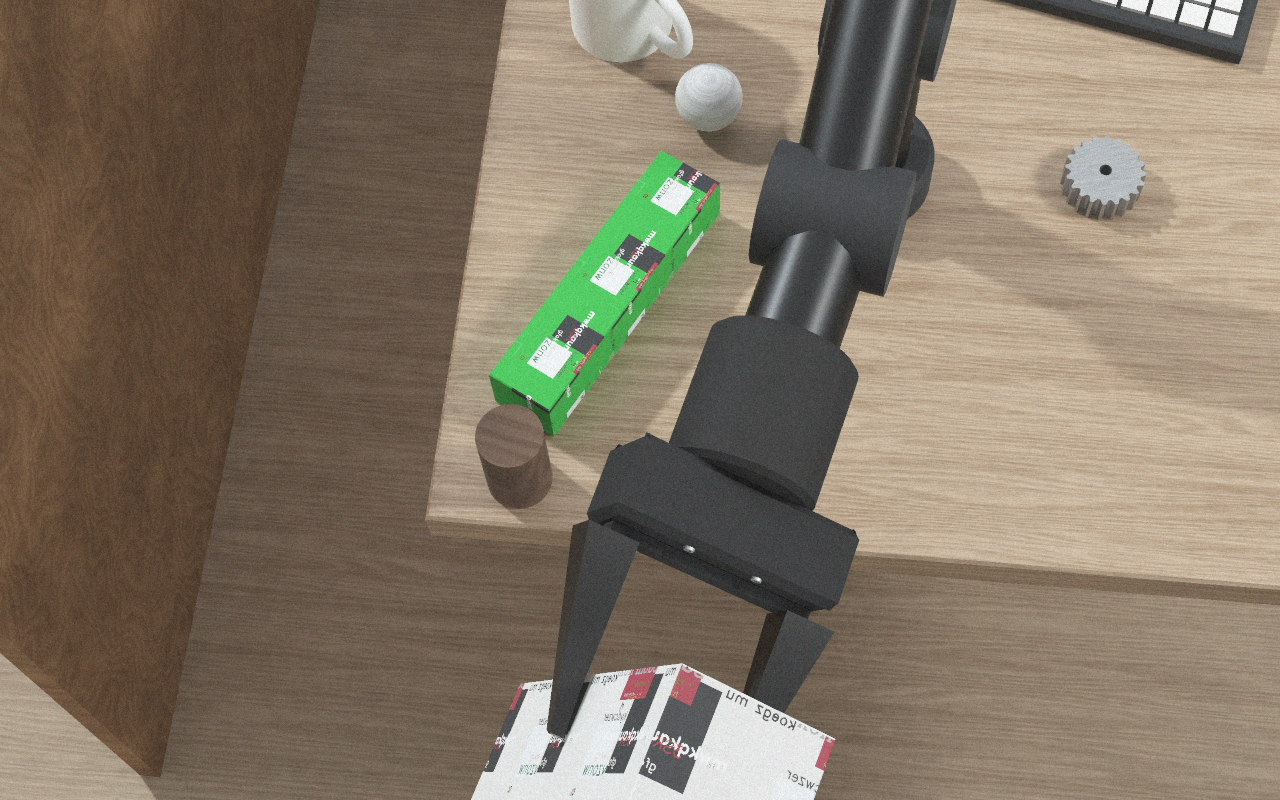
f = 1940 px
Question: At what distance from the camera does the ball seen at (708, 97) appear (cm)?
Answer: 120.9

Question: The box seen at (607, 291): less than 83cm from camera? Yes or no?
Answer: no

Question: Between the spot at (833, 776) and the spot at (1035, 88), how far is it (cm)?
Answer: 79.2

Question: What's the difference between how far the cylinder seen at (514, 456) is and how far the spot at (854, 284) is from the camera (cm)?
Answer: 19.7

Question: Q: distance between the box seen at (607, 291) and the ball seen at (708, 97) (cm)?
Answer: 14.9

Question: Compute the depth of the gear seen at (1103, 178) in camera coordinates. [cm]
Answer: 119.7

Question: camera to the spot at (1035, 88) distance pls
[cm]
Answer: 124.9

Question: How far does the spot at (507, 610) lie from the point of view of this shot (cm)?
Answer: 189.1

